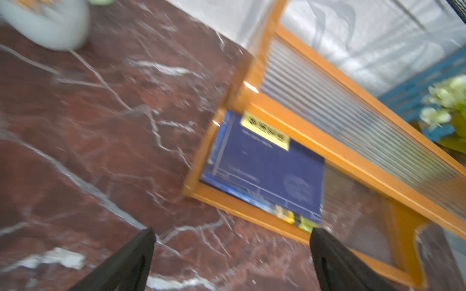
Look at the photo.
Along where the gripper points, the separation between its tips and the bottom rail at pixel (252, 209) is 11.1 centimetres.
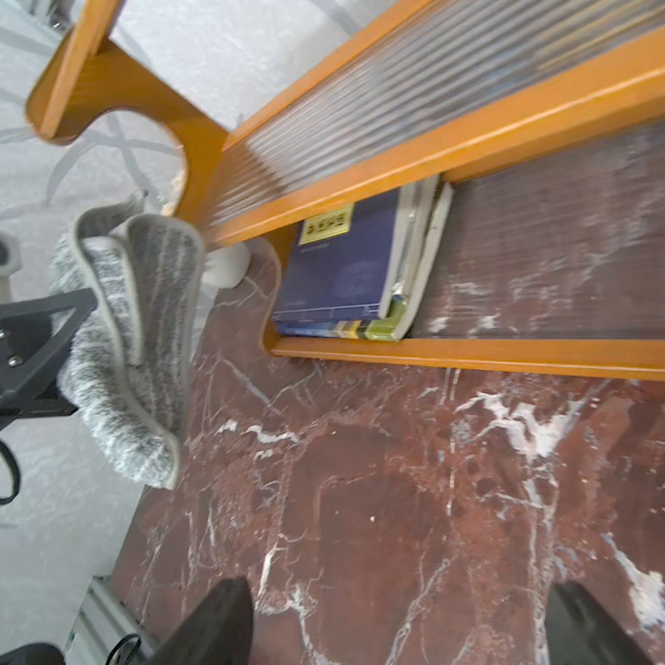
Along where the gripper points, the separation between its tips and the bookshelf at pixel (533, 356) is 18.9 centimetres.
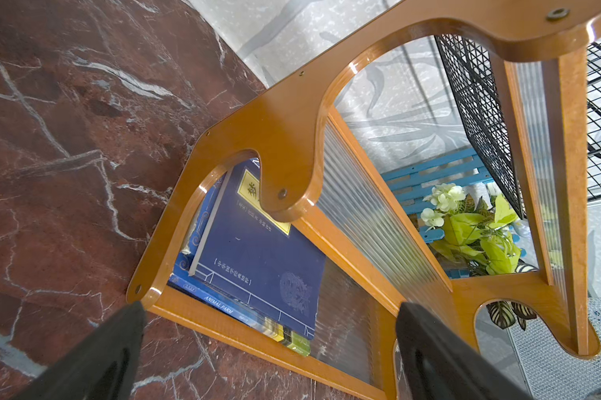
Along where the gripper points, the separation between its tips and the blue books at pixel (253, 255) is 14.2 centimetres.
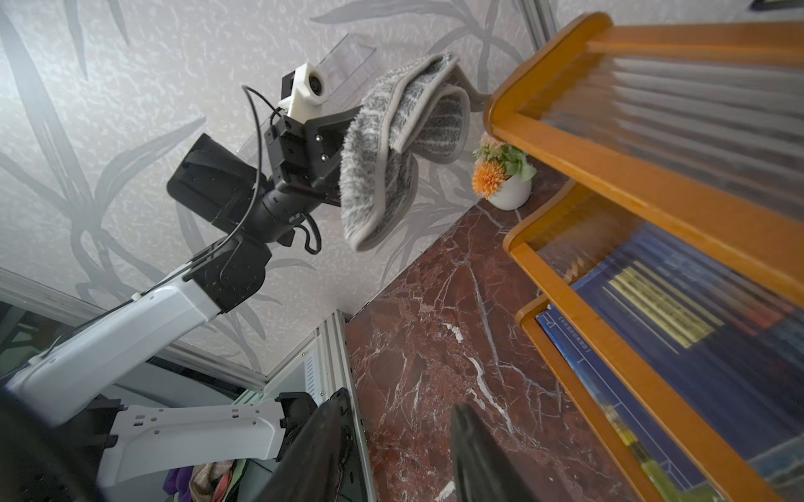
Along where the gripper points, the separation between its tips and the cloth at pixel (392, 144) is 16.8 centimetres.
